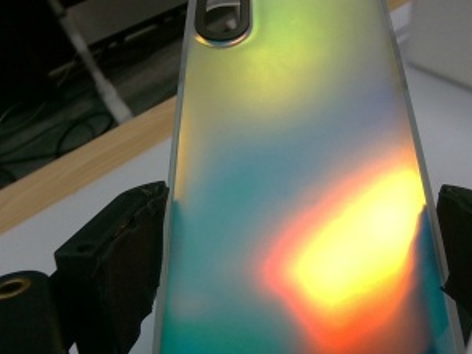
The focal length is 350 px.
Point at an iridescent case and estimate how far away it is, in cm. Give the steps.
Position in the image: (303, 300)
Edge pixels: (173, 192), (429, 192)
Apparent size = 429 − 173 = 256 px
True size ≈ 6.6 cm
Distance = focal length × true size / apparent size = 350 × 6.6 / 256 = 9.0 cm
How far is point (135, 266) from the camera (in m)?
0.078
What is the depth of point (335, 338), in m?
0.079
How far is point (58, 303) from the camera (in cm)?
6.4
